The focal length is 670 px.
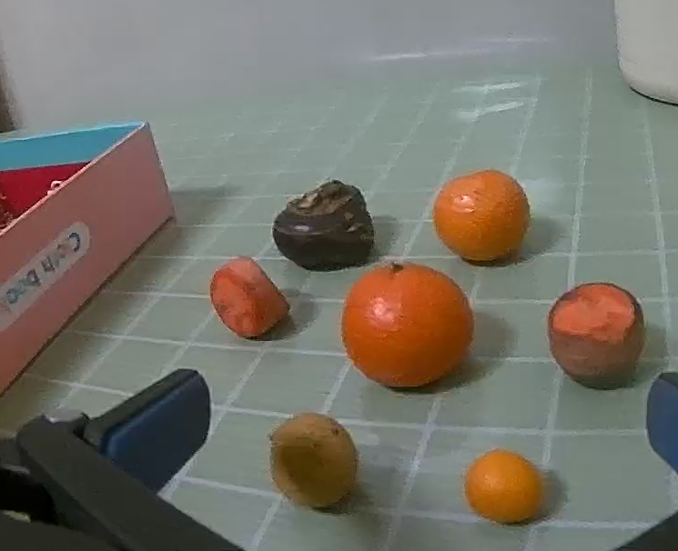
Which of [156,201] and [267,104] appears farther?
[267,104]

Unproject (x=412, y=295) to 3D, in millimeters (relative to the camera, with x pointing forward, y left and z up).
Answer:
(205, -22, -6)

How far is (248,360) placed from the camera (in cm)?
25.3

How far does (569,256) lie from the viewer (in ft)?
0.860

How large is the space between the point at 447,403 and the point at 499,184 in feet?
0.311

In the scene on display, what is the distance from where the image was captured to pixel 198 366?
25.6 centimetres

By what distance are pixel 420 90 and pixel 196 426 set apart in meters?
0.414

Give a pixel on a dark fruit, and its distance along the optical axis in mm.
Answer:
(323, 224), 288 mm

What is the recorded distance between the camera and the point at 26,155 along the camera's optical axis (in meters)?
0.408

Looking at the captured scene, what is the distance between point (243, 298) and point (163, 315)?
0.063m

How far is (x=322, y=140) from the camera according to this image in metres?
0.445

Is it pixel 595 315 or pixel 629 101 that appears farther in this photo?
pixel 629 101

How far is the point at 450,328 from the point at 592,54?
376 mm

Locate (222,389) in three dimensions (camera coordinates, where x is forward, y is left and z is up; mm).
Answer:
(241, 42, -41)

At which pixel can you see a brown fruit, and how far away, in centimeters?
[313, 460], 17.2 centimeters

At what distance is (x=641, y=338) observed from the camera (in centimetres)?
18.6

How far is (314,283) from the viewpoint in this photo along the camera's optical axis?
0.291 m

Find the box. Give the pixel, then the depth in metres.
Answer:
(27, 283), 0.280 metres

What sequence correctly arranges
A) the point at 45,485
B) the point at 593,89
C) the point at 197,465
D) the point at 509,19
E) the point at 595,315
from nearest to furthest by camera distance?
the point at 45,485 < the point at 595,315 < the point at 197,465 < the point at 593,89 < the point at 509,19

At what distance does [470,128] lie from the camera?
40.9 cm
